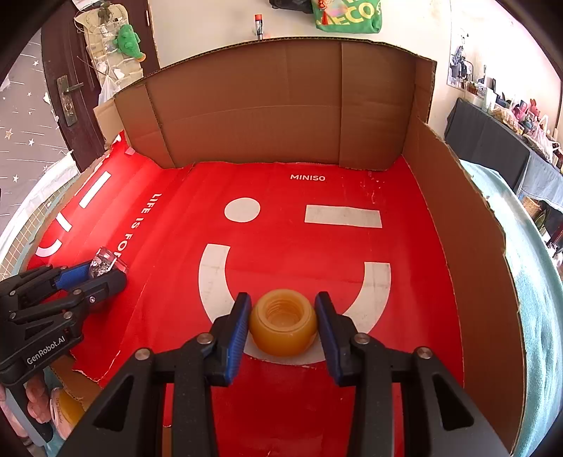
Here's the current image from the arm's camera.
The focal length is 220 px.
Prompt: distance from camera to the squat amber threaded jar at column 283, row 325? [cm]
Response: I'd say 10.1 cm.

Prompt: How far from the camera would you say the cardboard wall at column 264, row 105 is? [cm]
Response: Depth: 18.0 cm.

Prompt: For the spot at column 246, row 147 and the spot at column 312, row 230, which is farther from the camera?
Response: I'd go with the spot at column 246, row 147.

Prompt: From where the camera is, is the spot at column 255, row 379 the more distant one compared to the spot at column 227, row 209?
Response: Nope

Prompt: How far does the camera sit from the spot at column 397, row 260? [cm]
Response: About 14.2 cm from the camera.

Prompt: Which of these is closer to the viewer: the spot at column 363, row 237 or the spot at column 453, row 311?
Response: That would be the spot at column 453, row 311.

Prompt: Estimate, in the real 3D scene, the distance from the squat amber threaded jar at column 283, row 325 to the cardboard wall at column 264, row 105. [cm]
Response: It comes to 19.3 cm.

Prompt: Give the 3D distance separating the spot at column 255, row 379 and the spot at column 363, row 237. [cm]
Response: It's about 12.7 cm.

